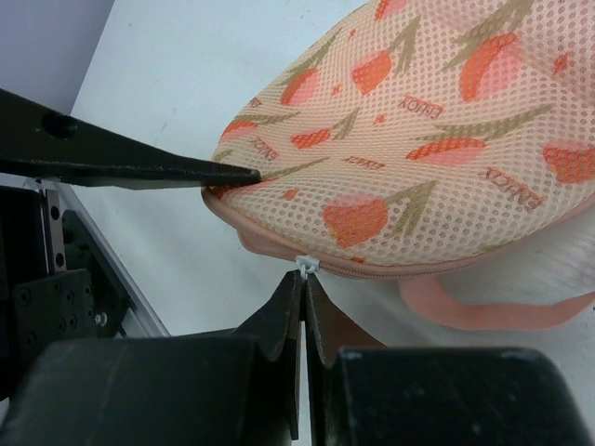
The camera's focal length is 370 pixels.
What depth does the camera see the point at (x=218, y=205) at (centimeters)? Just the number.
15.2
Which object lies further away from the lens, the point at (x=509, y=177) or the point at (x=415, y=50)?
point at (x=415, y=50)
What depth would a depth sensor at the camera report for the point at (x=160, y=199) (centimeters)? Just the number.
36.5
